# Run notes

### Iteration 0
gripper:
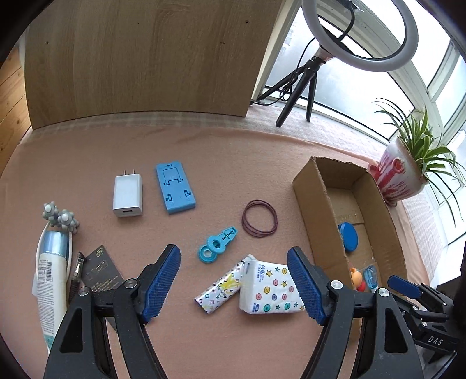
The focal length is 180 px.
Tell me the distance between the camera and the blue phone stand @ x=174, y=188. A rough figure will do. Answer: 22 centimetres

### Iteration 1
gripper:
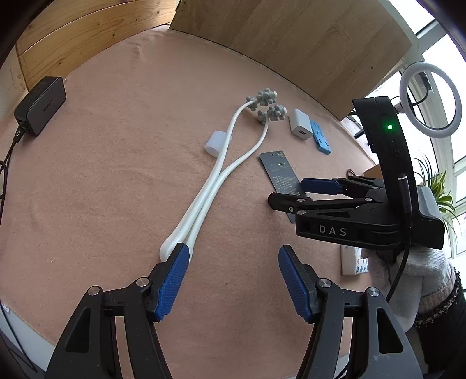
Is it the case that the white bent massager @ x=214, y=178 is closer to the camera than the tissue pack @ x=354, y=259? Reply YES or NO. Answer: YES
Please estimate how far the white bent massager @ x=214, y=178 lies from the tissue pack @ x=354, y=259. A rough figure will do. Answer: 22 centimetres
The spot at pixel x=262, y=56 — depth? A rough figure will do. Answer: 33 centimetres
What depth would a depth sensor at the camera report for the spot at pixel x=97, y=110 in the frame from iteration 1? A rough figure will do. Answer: 14 centimetres
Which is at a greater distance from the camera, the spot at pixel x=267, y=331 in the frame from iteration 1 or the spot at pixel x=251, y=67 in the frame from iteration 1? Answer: the spot at pixel x=251, y=67 in the frame from iteration 1

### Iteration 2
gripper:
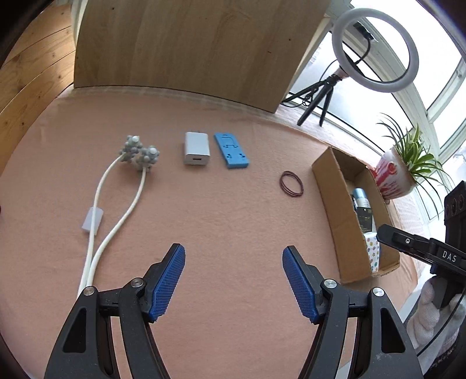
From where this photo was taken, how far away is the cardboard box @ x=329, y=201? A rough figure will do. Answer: 29 centimetres
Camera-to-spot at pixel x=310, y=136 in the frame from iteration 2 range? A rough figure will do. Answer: 42 centimetres
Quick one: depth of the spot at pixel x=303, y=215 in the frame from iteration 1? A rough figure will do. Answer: 13 centimetres

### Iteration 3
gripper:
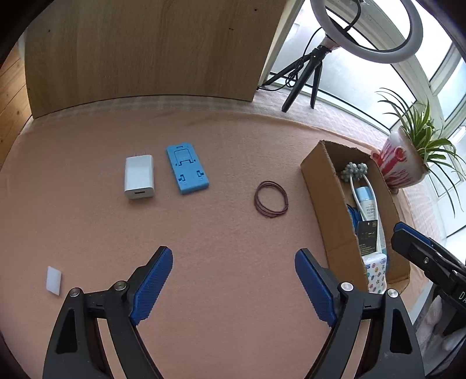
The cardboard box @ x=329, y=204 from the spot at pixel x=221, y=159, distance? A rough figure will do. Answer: 16 centimetres
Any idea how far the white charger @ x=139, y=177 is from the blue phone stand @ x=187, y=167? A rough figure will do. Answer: 6 centimetres
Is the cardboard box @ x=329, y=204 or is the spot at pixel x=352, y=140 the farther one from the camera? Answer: the spot at pixel x=352, y=140
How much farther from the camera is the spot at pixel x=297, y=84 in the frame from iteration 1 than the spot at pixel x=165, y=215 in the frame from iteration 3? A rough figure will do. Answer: 19 centimetres
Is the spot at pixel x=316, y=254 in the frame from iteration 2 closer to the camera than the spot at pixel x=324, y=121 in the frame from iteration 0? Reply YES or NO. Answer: YES
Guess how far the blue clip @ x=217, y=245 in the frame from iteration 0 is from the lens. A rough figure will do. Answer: 18 centimetres
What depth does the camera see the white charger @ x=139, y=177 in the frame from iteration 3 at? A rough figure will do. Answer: 18 centimetres
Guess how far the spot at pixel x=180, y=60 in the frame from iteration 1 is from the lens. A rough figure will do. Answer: 22 centimetres
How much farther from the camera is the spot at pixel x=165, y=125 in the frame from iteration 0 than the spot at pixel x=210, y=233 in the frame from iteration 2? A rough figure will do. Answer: 8 centimetres
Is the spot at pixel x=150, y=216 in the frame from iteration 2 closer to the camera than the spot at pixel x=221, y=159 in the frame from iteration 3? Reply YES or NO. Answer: YES
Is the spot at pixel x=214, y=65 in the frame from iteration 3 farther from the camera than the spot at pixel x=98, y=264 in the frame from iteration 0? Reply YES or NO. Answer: YES
